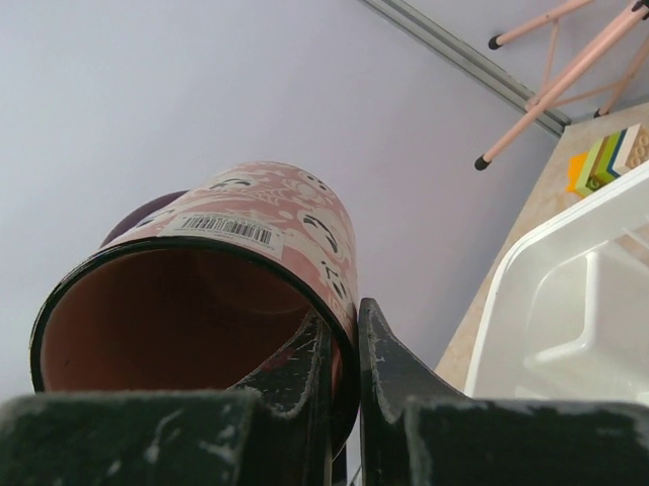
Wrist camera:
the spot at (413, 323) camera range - 31 in
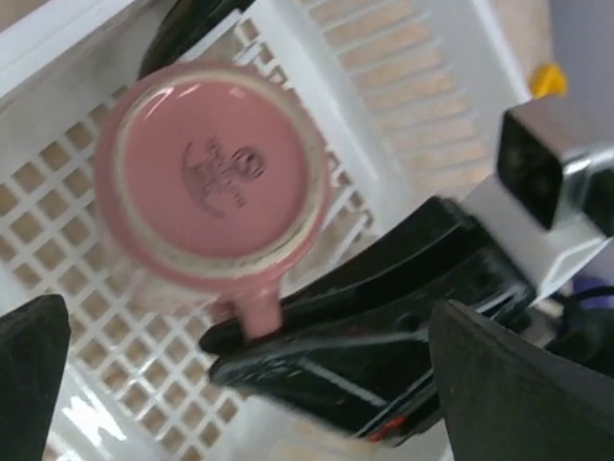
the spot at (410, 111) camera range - 19 in
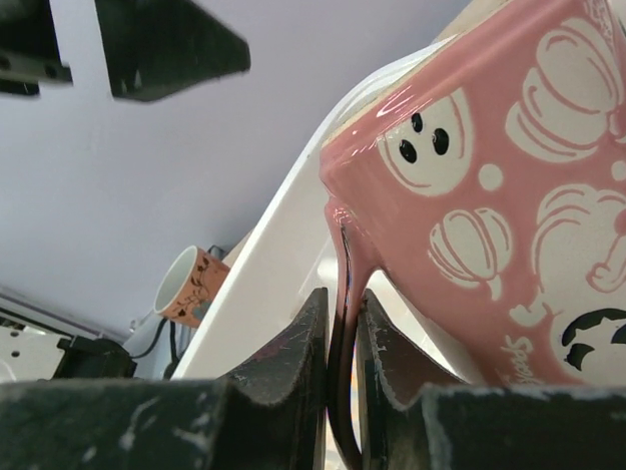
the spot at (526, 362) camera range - 4 in
